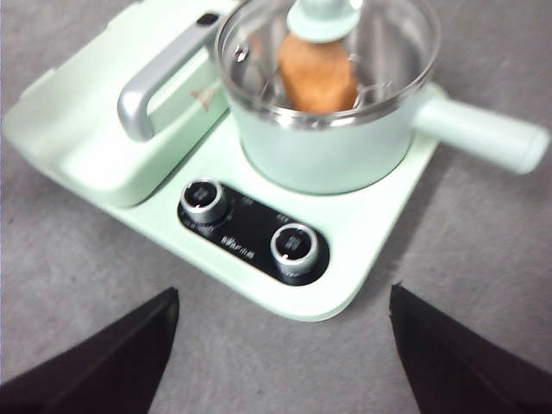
(1) Which one's further back, pixel (288, 241) or pixel (485, 95)?
Solution: Pixel (485, 95).
(2) Which is farther from the spot the photo was taken from, pixel (452, 348) or pixel (185, 132)?
Solution: Pixel (185, 132).
(3) Let me know the depth of pixel (410, 399).
Solution: 28.6 cm.
(4) Say the depth of pixel (270, 339).
Solution: 31.9 cm.
(5) Guess how far pixel (245, 300) is from the lens.
Solution: 33.8 cm.
